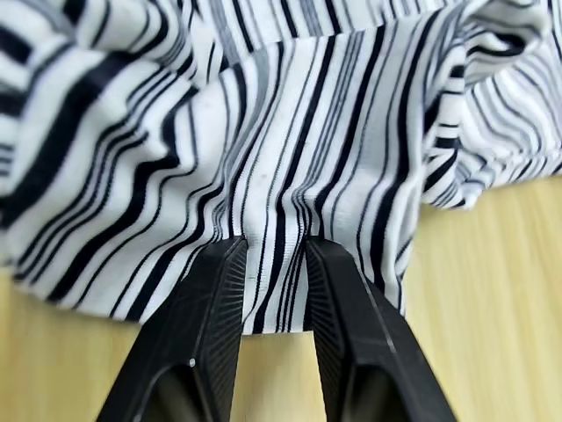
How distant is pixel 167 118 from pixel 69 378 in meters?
0.095

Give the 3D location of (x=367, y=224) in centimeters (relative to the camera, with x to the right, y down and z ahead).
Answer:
(2.8, -0.1, 8.6)

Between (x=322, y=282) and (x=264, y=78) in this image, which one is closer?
(x=322, y=282)

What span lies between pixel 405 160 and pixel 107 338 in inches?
4.65

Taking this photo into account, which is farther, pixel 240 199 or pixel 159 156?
pixel 240 199

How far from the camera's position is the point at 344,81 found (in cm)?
9.8

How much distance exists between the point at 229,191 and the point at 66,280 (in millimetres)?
59

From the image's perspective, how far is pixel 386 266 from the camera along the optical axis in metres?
0.090

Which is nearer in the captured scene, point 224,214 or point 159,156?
point 159,156

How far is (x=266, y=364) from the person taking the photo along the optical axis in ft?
0.341

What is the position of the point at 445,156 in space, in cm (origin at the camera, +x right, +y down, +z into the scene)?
(5.4, -2.3, 8.6)

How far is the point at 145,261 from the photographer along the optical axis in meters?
0.090

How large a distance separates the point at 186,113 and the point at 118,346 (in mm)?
84

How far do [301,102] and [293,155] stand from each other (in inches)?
0.78

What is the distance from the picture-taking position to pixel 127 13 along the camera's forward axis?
73 millimetres

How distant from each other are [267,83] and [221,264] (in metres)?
0.067

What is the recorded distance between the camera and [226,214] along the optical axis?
9.9 centimetres

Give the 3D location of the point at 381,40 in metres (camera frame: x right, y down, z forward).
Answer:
(0.036, -0.066, 0.095)

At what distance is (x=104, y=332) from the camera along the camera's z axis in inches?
3.75

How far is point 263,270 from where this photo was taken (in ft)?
0.336

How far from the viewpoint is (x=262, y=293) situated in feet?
0.341
